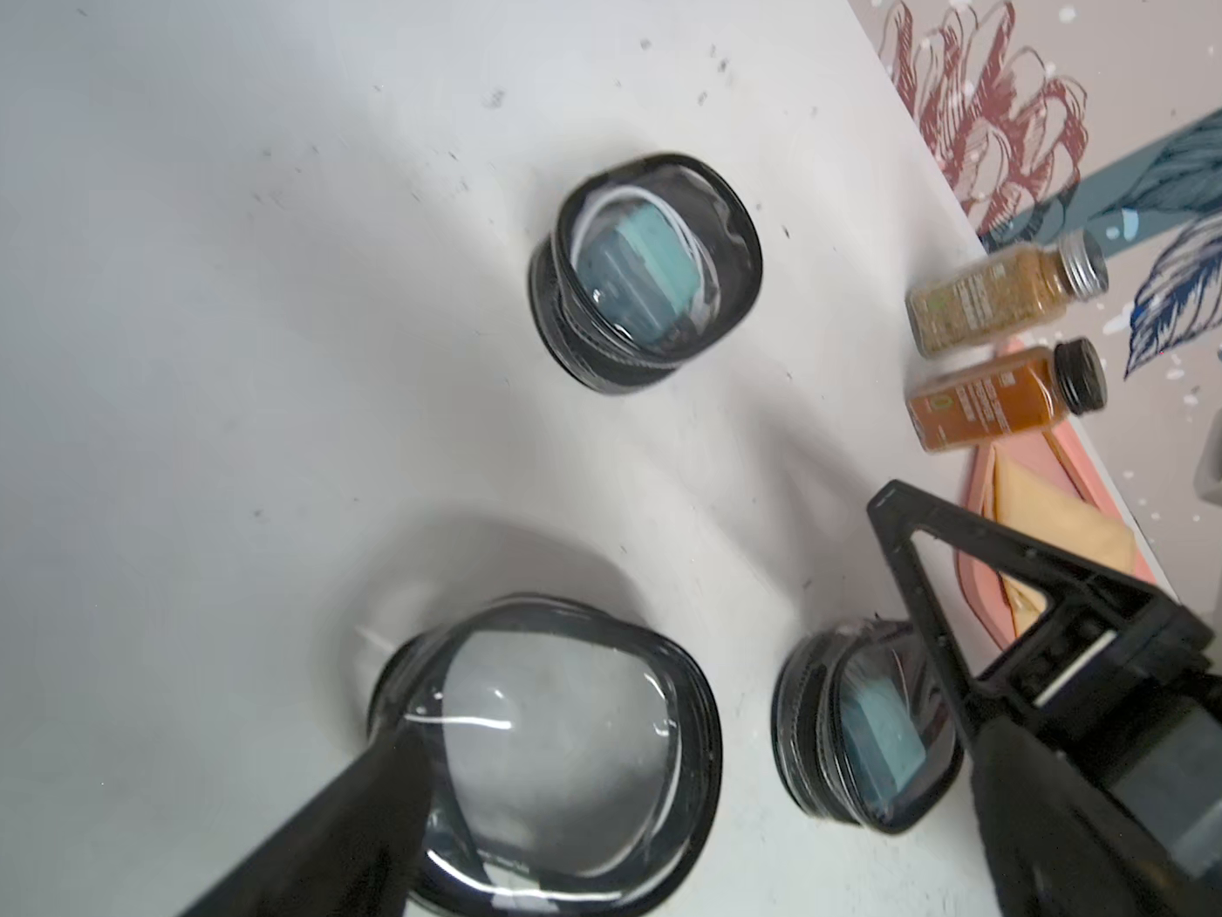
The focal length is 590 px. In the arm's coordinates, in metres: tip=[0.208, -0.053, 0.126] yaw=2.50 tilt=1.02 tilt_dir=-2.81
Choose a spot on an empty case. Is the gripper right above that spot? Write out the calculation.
Empty case: at (556, 755)
Going straight down, the gripper lands at: (437, 695)
Offset right in the picture: about 0.042 m
Offset up in the picture: about -0.020 m
Picture right, in the arm's axes = (cos(yaw), sin(yaw)) = (cos(2.50), sin(2.50)) = (-0.801, 0.598)
Picture up, in the arm's axes = (-sin(yaw), cos(yaw)) = (-0.598, -0.801)
Move = offset right * picture right + offset up * picture up = 0.042 * (-0.801, 0.598) + (-0.020) * (-0.598, -0.801) = (-0.022, 0.041) m
New position = tip + move = (0.208, -0.053) + (-0.022, 0.041) = (0.186, -0.012) m
Length of the move = sqrt((-0.022)^2 + 0.041^2) = 0.047 m
Lined up (within 0.02 m)? 0.047 >= 0.02, so no
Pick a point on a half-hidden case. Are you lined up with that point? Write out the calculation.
Half-hidden case: at (853, 728)
Going straight down, the gripper lands at: (437, 695)
Offset right in the picture: about 0.168 m
Offset up in the picture: about -0.022 m
Picture right, in the arm's axes = (cos(yaw), sin(yaw)) = (cos(2.50), sin(2.50)) = (-0.801, 0.598)
Picture up, in the arm's axes = (-sin(yaw), cos(yaw)) = (-0.598, -0.801)
Move = offset right * picture right + offset up * picture up = 0.168 * (-0.801, 0.598) + (-0.022) * (-0.598, -0.801) = (-0.121, 0.118) m
New position = tip + move = (0.208, -0.053) + (-0.121, 0.118) = (0.087, 0.065) m
Length of the move = sqrt((-0.121)^2 + 0.118^2) = 0.169 m
Lined up (within 0.02 m)? 0.169 >= 0.02, so no
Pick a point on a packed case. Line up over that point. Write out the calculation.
Packed case: at (644, 275)
Going straight down, the gripper lands at: (437, 695)
Offset right in the picture: about 0.046 m
Offset up in the picture: about 0.138 m
Picture right, in the arm's axes = (cos(yaw), sin(yaw)) = (cos(2.50), sin(2.50)) = (-0.801, 0.598)
Picture up, in the arm's axes = (-sin(yaw), cos(yaw)) = (-0.598, -0.801)
Move = offset right * picture right + offset up * picture up = 0.046 * (-0.801, 0.598) + 0.138 * (-0.598, -0.801) = (-0.119, -0.083) m
New position = tip + move = (0.208, -0.053) + (-0.119, -0.083) = (0.089, -0.136) m
Length of the move = sqrt((-0.119)^2 + (-0.083)^2) = 0.145 m
Already lined up (within 0.02 m)? 0.145 >= 0.02, so no
